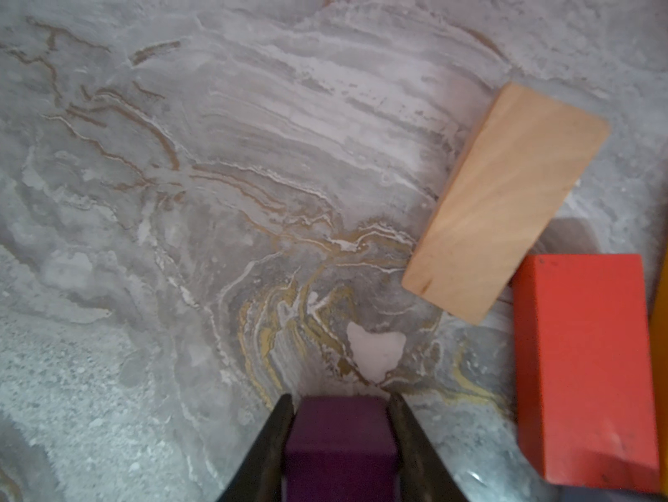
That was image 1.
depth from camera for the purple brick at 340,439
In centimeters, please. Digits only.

7.5

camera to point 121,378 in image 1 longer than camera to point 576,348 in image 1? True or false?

True.

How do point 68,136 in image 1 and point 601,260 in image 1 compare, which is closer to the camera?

point 601,260 in image 1

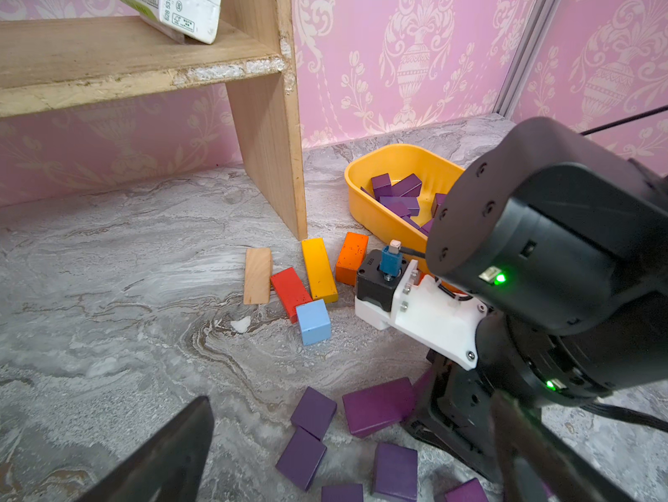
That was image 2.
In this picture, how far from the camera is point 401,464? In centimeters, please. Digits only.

21.1

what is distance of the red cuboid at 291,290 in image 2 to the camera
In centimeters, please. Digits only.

33.0

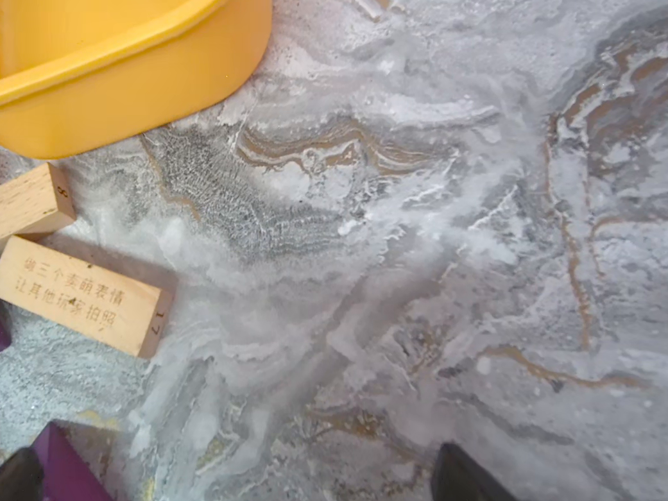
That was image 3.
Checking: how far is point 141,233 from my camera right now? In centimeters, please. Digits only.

17.4

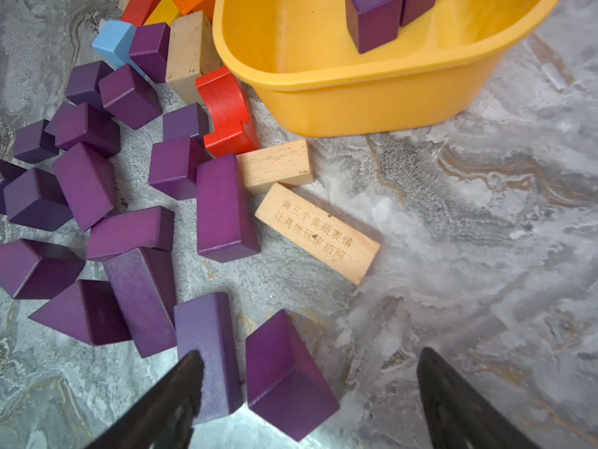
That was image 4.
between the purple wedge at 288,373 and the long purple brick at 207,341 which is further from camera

long purple brick

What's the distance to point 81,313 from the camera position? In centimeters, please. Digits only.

15.5

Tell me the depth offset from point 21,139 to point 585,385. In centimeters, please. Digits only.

-12.2

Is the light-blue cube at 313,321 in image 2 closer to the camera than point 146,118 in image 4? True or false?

False.

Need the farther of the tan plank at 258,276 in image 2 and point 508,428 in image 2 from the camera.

tan plank at 258,276 in image 2

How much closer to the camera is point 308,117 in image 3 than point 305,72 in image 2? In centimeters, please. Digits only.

32.4

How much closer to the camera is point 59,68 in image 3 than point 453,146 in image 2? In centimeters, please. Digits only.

47.6

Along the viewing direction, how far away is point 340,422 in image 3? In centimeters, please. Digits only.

15.8

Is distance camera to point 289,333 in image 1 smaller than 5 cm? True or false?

False.

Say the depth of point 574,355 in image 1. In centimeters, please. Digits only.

7.8

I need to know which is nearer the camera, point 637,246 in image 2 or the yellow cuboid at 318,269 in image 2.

point 637,246 in image 2

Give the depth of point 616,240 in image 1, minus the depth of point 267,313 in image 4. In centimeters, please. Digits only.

-6.7

